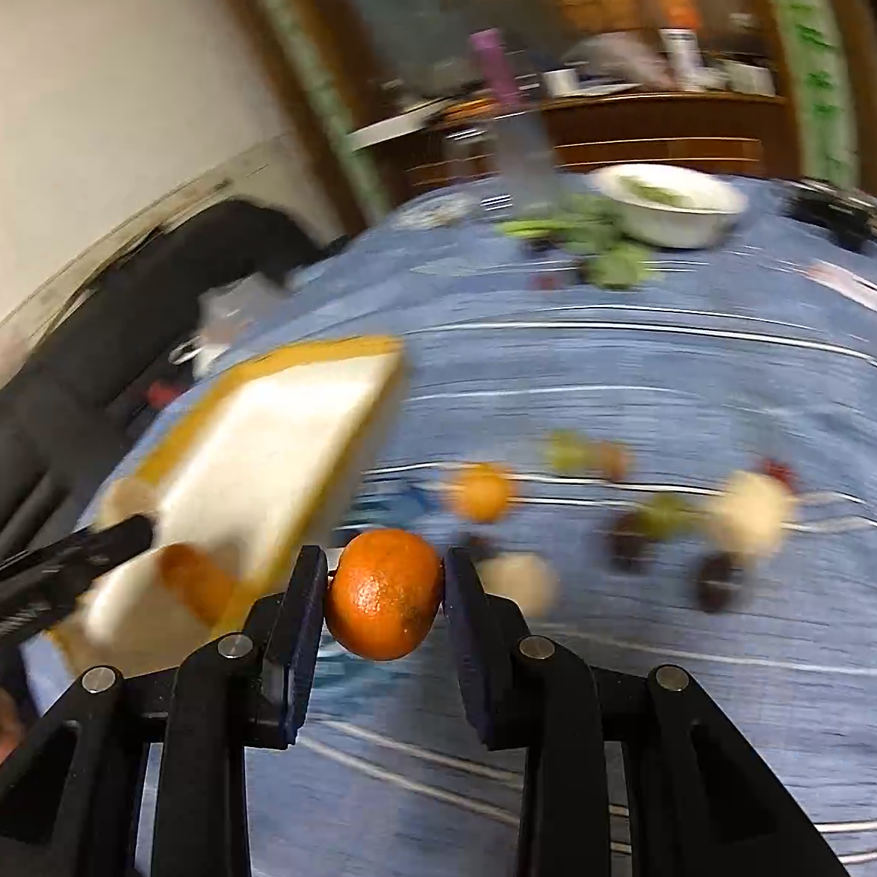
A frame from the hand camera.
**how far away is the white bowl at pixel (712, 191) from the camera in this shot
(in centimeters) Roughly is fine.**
32 cm

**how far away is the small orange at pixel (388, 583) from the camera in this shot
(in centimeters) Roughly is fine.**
11 cm

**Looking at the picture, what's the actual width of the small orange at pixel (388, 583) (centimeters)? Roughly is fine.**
3 cm

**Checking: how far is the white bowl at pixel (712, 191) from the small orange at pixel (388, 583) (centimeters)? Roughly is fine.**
49 cm

